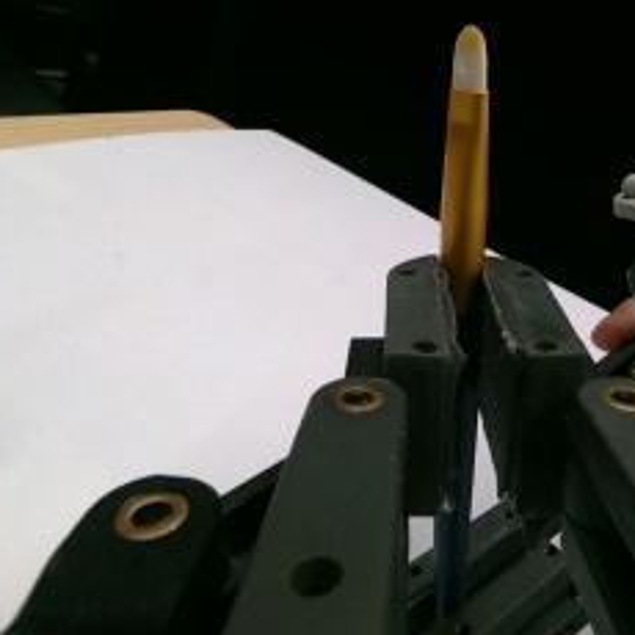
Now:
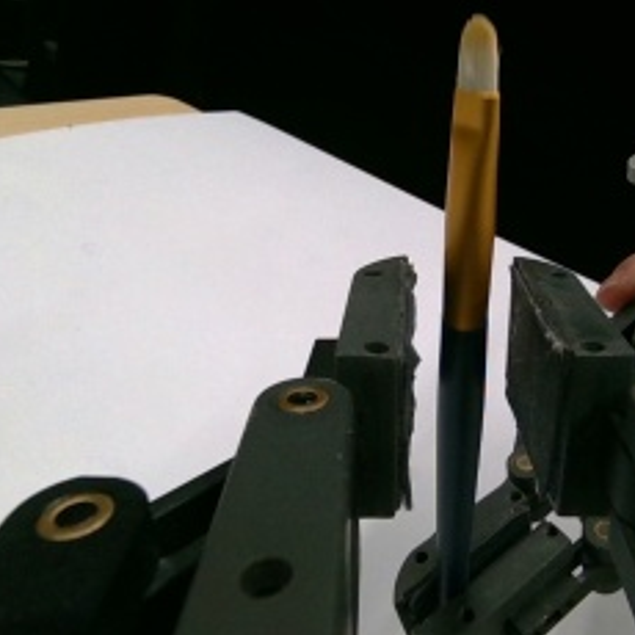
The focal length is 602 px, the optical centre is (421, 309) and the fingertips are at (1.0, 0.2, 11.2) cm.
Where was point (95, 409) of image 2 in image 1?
[117, 414]
